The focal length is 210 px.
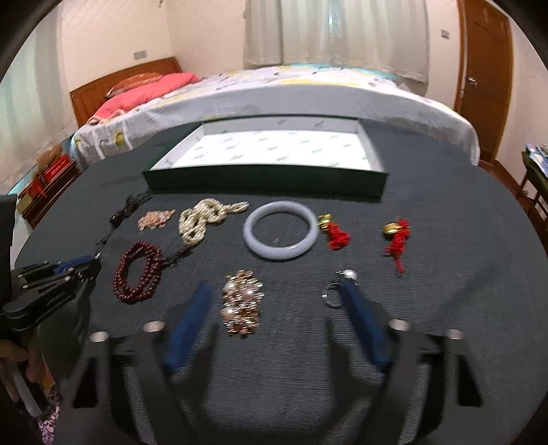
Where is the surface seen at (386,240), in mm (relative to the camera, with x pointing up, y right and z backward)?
(-11, 104, -180)

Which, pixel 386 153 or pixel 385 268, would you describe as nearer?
pixel 385 268

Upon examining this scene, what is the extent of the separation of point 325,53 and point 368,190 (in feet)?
5.907

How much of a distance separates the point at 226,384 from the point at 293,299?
80mm

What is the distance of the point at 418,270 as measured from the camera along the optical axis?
15.3 centimetres

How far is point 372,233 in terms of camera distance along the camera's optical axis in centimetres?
18.8

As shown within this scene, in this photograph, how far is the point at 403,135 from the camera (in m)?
0.397

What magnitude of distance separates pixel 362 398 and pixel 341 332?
0.052 m

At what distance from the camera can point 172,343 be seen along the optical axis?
0.211 ft

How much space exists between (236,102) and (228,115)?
0.049m

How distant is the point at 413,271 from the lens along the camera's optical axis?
153 mm

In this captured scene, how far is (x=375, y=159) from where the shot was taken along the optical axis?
243 mm

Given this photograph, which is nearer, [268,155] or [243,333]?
[243,333]

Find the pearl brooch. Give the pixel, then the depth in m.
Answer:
[241, 305], 0.136 m

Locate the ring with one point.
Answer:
(334, 295)

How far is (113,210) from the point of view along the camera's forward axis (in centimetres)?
25.7

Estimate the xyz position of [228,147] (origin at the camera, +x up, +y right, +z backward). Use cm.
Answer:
(14.5, -8.6, -34.6)

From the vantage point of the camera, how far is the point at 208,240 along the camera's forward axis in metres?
0.198

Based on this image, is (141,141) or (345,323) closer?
(345,323)
